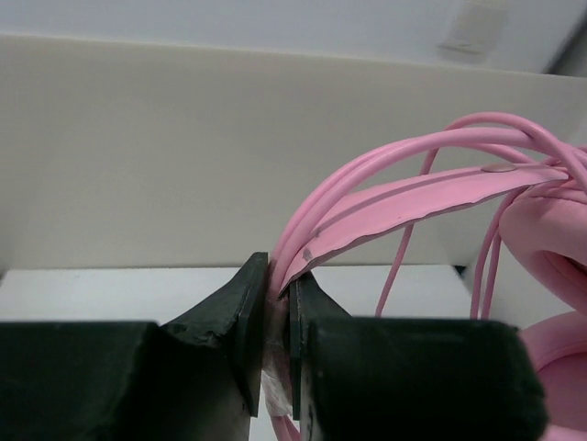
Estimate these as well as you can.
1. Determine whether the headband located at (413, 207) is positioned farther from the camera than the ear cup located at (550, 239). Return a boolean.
False
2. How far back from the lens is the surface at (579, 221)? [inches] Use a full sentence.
The distance between the lens and the surface at (579, 221) is 5.1 in.
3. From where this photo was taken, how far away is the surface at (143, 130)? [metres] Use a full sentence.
Looking through the camera, the surface at (143, 130) is about 0.573 m away.
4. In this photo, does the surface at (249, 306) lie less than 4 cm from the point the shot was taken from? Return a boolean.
False
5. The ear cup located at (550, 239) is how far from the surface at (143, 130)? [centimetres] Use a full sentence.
Between the surface at (143, 130) and the ear cup located at (550, 239), the distance is 57.2 cm.
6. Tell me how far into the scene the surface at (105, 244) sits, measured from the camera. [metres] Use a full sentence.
Measured from the camera, the surface at (105, 244) is 0.741 m away.
